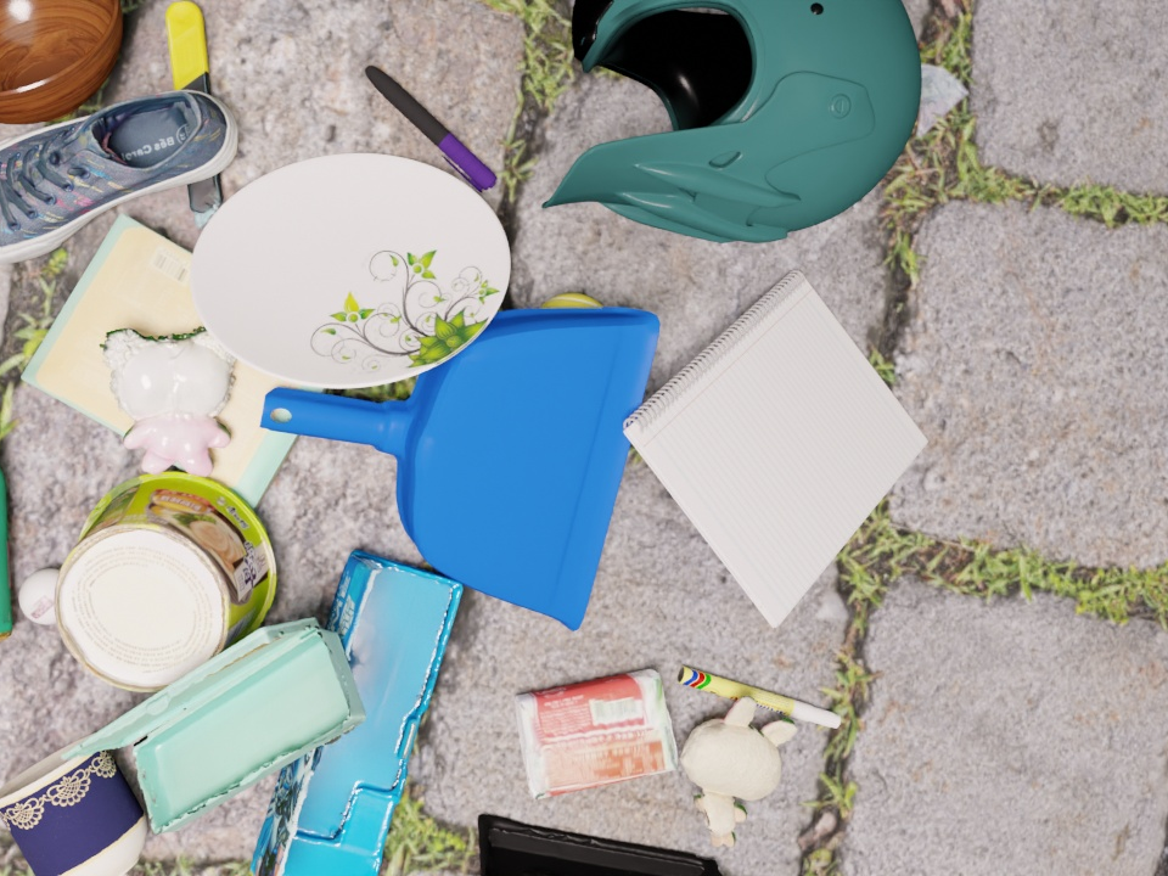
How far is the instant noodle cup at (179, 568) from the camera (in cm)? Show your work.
Opposite edges: (56, 582), (277, 581)
True size ≈ 15.3 cm
Size in the image = √((277 − 56)² + (582 − 581)²) = 221 px
Focal length ≈ 1120 px
Distance = focal length × true size ÷ size in the image = 1120 × 15.3 ÷ 221 = 77.5 cm
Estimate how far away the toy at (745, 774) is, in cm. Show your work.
Opposite edges: (796, 726), (711, 840)
True size ≈ 10.8 cm
Size in the image = √((796 − 711)² + (840 − 726)²) = 142 px
Distance = focal length × true size ÷ size in the image = 1120 × 10.8 ÷ 142 = 85.2 cm
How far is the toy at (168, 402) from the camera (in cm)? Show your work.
Opposite edges: (200, 328), (200, 476)
True size ≈ 10.4 cm
Size in the image = 476 − 328 = 148 px
Distance = focal length × true size ÷ size in the image = 1120 × 10.4 ÷ 148 = 78.7 cm
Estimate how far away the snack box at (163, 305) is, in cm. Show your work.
Opposite edges: (66, 301), (296, 438)
True size ≈ 19.8 cm
Size in the image = √((296 − 66)² + (438 − 301)²) = 268 px
Distance = focal length × true size ÷ size in the image = 1120 × 19.8 ÷ 268 = 82.7 cm
